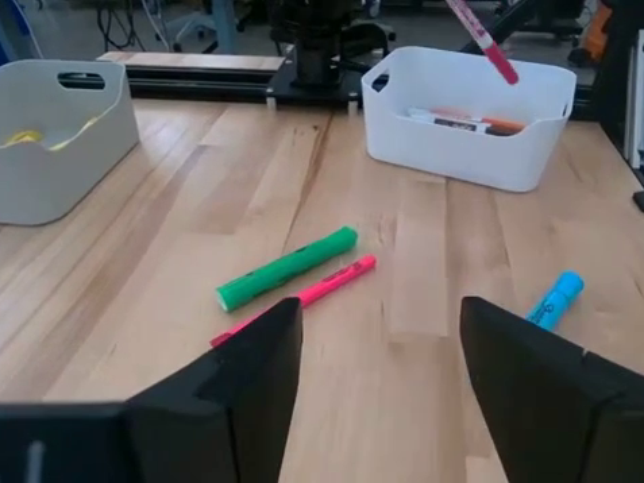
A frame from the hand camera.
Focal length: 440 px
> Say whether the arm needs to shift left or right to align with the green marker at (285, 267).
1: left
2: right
1
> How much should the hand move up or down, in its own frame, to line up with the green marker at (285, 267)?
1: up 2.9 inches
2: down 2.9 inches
2
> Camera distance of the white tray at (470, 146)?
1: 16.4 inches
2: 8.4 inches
1
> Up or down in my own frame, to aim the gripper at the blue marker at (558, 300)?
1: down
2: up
1
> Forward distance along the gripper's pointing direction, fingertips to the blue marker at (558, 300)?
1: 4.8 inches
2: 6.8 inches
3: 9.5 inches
2
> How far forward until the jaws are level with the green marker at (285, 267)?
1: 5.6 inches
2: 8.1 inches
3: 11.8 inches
2
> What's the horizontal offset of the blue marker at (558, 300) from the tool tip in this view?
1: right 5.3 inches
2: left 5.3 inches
1
